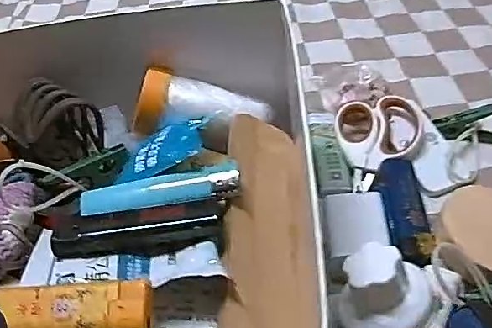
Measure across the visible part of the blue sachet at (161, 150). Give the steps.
True size: about 4.8 cm
Edges: (122, 170), (200, 131)
Size in the image = sqrt((200 - 122)^2 + (170 - 131)^2) = 87 px
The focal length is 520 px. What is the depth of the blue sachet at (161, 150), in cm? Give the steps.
Depth = focal length * true size / size in the image = 520 * 4.8 / 87 = 28.7 cm
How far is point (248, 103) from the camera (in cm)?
32.6
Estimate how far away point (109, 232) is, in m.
0.23
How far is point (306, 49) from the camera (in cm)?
46.9
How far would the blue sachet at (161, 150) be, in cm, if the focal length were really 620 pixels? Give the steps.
Depth = focal length * true size / size in the image = 620 * 4.8 / 87 = 34.2 cm
